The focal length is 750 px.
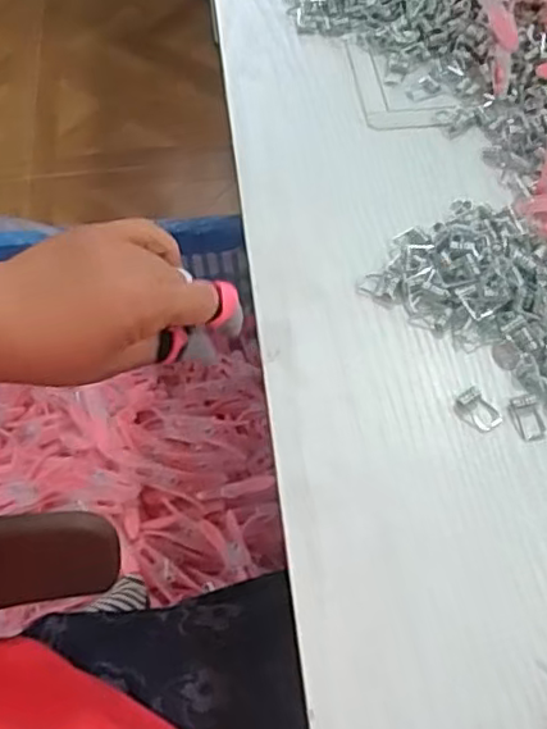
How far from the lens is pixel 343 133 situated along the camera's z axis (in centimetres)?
50.0

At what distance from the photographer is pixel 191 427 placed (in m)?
0.811

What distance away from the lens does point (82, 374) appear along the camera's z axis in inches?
14.87

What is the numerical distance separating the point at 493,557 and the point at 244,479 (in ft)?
1.464

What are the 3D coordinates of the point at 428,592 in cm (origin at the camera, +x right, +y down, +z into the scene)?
(7.1, 10.0, 34.3)

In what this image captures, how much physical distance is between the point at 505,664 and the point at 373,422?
4.91 inches

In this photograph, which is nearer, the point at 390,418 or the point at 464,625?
the point at 464,625

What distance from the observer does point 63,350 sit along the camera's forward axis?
36.3 centimetres

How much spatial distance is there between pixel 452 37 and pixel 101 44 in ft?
4.792

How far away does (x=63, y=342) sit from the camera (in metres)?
0.361

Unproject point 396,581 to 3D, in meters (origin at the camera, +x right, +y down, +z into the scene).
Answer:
(0.057, 0.096, 0.346)

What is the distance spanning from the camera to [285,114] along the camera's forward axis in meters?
0.512

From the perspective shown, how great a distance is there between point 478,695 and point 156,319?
8.56 inches

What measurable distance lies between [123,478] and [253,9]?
0.452 m

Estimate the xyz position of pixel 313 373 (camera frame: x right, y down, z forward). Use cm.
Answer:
(2.2, 0.3, 40.3)

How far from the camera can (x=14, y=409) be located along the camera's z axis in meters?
0.896

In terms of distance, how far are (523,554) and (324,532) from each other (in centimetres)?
9.3

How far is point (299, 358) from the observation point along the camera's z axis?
1.341 feet

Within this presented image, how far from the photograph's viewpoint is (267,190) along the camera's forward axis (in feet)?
1.564
